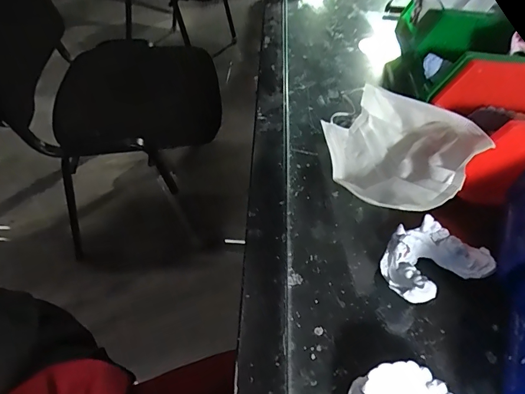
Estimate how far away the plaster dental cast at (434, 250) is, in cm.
27.7
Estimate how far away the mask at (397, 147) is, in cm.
33.1
